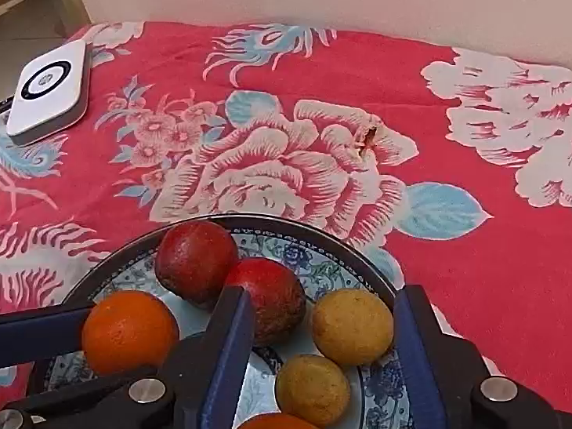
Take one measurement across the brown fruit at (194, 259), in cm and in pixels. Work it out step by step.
Physical size: about 2.9 cm
Edges: (175, 293), (215, 223)
Apparent size = sqrt((215 - 175)^2 + (293 - 223)^2) = 81 px
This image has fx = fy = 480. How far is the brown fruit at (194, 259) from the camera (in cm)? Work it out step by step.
Distance = focal length * physical size / apparent size = 480 * 2.9 / 81 = 17.2 cm
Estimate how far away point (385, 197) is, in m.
0.209
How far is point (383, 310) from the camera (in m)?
0.151
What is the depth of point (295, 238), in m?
0.187
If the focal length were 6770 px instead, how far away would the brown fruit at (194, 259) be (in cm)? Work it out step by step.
Distance = focal length * physical size / apparent size = 6770 * 2.9 / 81 = 242.4 cm
